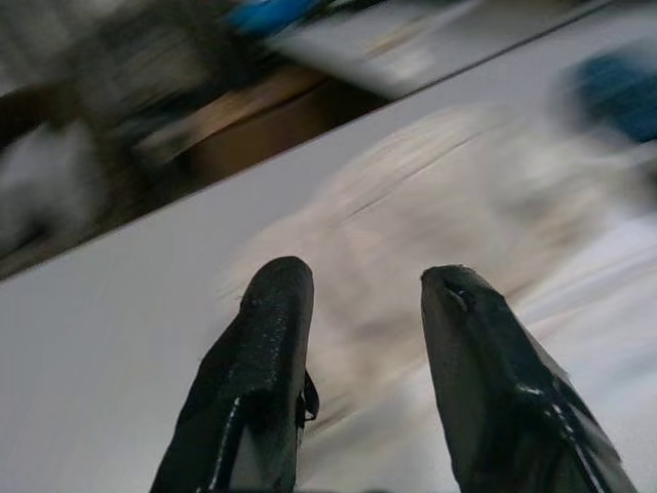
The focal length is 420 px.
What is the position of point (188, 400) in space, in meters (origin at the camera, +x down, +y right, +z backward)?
(0.023, -0.021, -0.062)

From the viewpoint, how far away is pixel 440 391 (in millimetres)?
85

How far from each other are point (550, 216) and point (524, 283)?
0.056 meters

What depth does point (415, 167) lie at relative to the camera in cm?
30.8

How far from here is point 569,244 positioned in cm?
26.3

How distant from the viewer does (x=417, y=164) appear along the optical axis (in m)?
0.309

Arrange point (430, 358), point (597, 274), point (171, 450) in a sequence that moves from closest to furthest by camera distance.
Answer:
point (171, 450) < point (430, 358) < point (597, 274)

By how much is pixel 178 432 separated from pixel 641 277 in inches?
10.16

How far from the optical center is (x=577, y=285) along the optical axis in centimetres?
24.1

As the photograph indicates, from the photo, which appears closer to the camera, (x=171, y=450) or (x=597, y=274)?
(x=171, y=450)

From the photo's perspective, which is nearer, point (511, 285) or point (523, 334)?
point (523, 334)

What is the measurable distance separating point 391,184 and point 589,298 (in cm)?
14.8

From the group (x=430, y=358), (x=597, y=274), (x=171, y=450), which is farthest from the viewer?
(x=597, y=274)

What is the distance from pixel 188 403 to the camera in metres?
0.061

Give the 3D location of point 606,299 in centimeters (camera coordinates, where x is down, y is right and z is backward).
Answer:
(2.9, 15.7, -22.6)

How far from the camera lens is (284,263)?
0.094 meters

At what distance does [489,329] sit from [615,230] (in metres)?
0.243

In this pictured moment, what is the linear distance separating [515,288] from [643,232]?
0.082 m

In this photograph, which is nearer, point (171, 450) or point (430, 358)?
point (171, 450)

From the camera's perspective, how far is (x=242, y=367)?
0.202 ft

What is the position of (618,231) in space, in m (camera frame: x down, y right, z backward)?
(-0.010, 0.183, -0.252)

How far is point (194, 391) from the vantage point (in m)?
0.062
